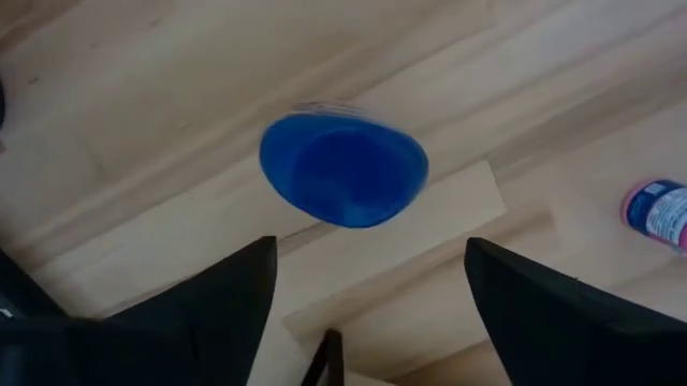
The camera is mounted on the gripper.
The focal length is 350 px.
Prompt: Give the depth of the small bottle located at 655,204 relative to the camera. In mm, please. Number only.
Response: 210

Prompt: sideways move needed to align with the small bottle located at 655,204? In mm, please. Number only. Count right as positive.
Response: 179

